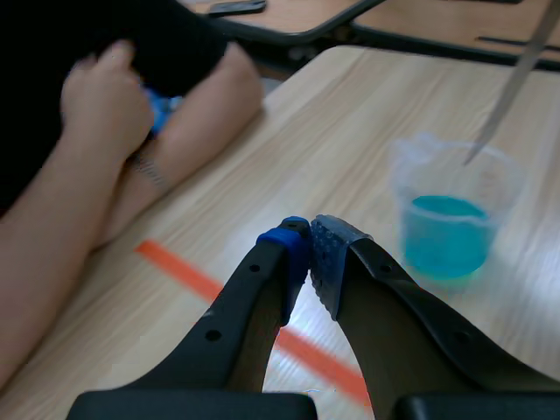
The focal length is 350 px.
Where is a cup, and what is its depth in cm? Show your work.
Position in the image: (456, 205)
Edges: (434, 275), (462, 142)
Apparent size = √((462 − 434)² + (275 − 142)²) = 136 px
Real size ≈ 11.5 cm
Distance = focal length × real size / apparent size = 350 × 11.5 / 136 = 29.6 cm
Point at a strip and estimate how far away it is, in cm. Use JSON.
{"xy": [348, 381], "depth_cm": 25.8}
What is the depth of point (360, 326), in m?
0.093
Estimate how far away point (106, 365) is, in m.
0.294
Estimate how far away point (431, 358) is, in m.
0.064
